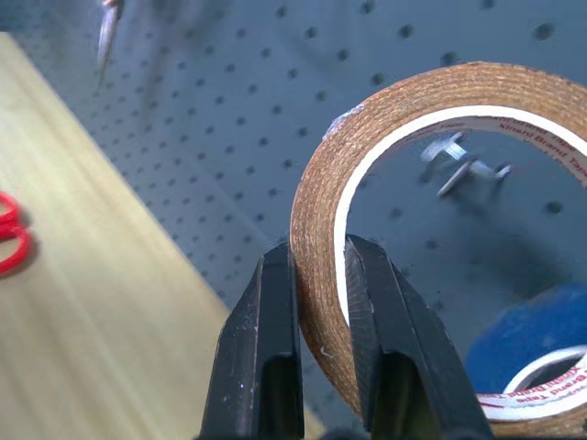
How far does the camera sit from the hook seen at (459, 160)? Answer in a sentence.
The estimated depth of the hook seen at (459, 160) from the camera is 16.1 cm.
the spot at (41, 210) or the spot at (563, 163) nearer to camera
Answer in a sentence.
When the spot at (41, 210) and the spot at (563, 163) are compared by distance to the camera, the closer is the spot at (563, 163).
How far back from the lens is the spot at (367, 331)? Answer in a sentence.
The spot at (367, 331) has a depth from the camera of 6.8 cm.
